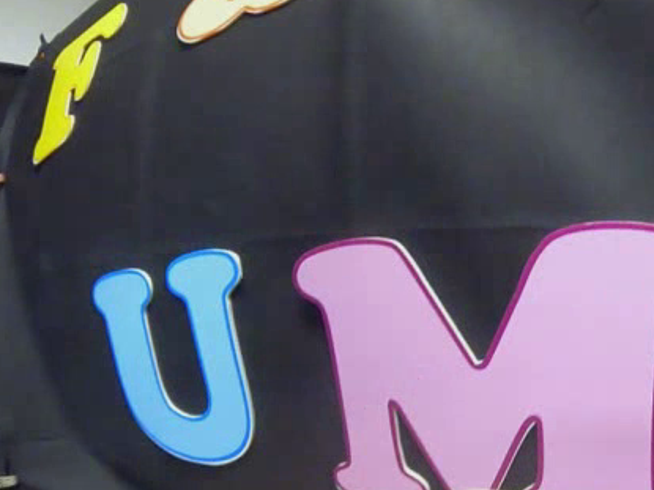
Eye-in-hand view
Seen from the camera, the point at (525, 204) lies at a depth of 356 mm.
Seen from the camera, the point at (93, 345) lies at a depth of 765 mm.
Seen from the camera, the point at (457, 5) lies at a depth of 396 mm.
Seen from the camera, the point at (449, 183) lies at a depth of 396 mm.
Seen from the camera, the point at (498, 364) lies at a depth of 365 mm.
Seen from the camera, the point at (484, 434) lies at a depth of 374 mm.
